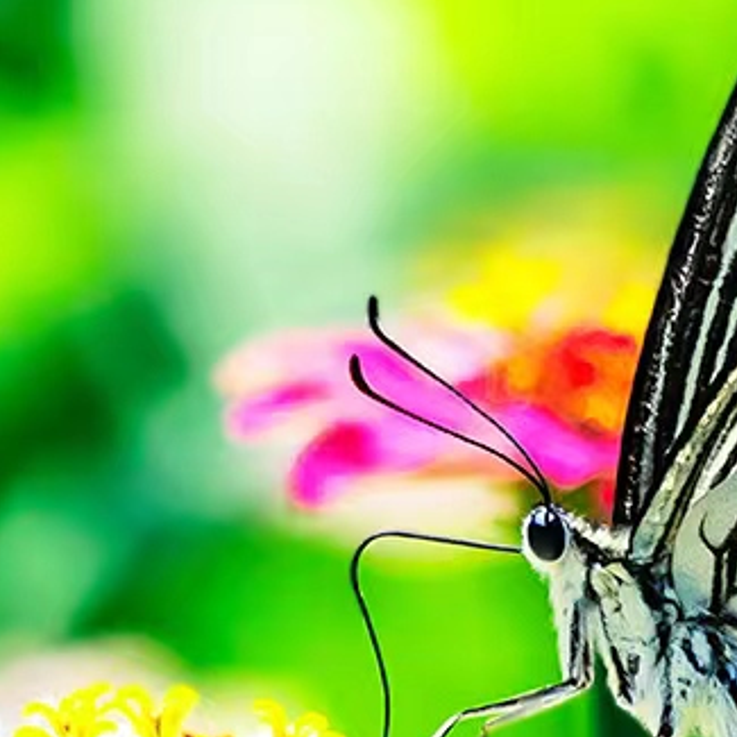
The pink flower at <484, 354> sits 26.3 cm from the camera.
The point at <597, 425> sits 26.3 cm from the camera.
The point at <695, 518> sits 26.8 cm from the camera.
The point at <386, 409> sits 25.6 cm from the camera.
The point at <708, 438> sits 26.2 cm from the camera.
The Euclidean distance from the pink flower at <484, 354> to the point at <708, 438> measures 1.2 cm.
